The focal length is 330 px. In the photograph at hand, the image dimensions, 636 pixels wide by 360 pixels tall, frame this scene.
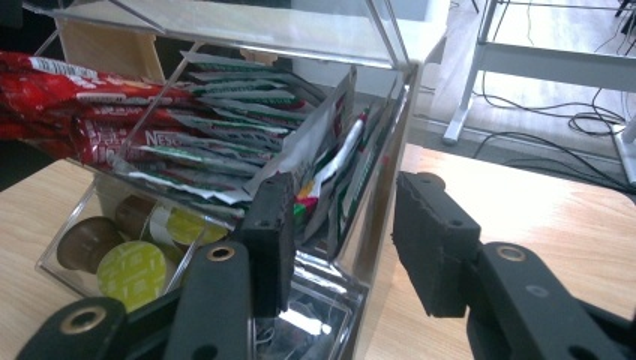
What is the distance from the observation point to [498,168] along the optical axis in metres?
0.479

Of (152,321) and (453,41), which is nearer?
(152,321)

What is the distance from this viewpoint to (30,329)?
1.026ft

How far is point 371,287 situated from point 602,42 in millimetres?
2890

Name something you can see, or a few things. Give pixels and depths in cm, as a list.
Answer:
- sachets (248, 113): 18.7 cm

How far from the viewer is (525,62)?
156.5 centimetres

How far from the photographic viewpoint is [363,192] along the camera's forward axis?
0.132 m

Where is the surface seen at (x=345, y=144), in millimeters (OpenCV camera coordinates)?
(13, -16, 148)

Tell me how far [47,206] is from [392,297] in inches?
18.41

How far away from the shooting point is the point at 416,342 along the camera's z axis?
29.2 centimetres

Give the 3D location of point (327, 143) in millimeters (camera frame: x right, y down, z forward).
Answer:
(5, -18, 155)

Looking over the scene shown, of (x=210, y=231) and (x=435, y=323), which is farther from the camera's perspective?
(x=435, y=323)

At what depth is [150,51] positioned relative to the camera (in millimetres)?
301

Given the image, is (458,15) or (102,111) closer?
(102,111)

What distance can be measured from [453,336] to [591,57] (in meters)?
1.739

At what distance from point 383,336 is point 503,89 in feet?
7.155

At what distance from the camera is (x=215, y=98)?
190mm

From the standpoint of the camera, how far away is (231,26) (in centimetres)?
19.2
